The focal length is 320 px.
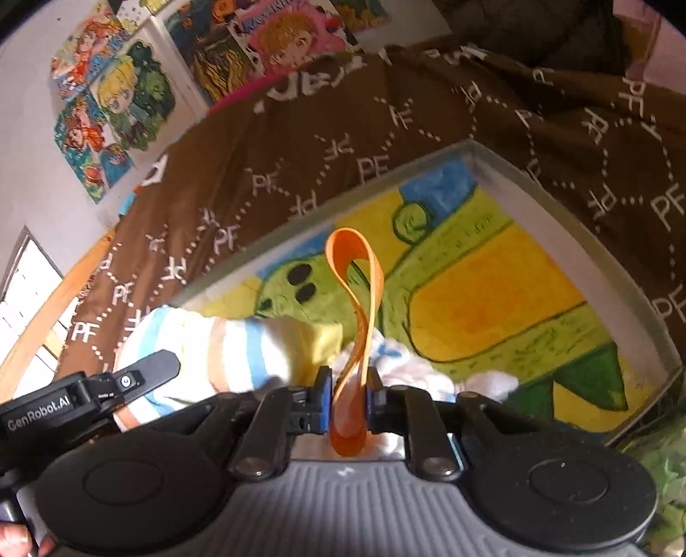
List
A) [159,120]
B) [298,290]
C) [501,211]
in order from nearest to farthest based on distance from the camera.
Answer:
1. [501,211]
2. [298,290]
3. [159,120]

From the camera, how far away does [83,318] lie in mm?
302

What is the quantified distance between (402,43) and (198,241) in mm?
718

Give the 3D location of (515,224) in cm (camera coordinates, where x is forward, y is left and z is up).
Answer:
(22.0, -13.2, 5.7)

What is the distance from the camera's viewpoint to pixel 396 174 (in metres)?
0.275

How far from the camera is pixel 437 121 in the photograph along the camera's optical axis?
28.7 cm

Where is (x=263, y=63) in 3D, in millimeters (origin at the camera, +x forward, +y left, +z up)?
(634, 213, 603)

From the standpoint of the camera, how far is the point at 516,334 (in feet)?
0.582

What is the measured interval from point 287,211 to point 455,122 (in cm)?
20.3

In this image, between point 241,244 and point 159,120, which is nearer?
point 241,244

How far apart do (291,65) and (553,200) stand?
2.499ft

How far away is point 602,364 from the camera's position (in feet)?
0.454

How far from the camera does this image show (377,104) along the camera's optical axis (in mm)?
303

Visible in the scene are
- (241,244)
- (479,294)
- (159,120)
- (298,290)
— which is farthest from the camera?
(159,120)

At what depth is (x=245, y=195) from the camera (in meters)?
0.345

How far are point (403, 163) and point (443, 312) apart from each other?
16.0 cm

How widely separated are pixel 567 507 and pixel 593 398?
141 millimetres

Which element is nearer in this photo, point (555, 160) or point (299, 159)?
point (555, 160)

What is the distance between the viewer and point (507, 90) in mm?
263

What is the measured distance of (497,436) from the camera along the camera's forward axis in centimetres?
6.2

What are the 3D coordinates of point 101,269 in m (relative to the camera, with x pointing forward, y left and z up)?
(0.348, 0.344, 0.039)

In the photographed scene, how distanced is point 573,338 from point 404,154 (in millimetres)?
226

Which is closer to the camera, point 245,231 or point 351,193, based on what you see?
point 351,193
